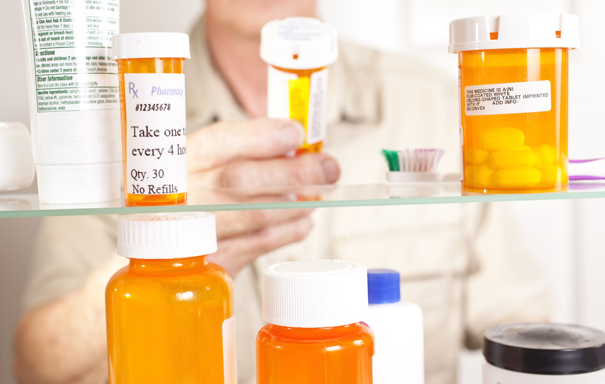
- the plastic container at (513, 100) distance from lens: 323 millimetres
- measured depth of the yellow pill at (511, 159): 326 millimetres
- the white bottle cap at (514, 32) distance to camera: 321 millimetres
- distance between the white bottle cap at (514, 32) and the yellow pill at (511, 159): 51 millimetres
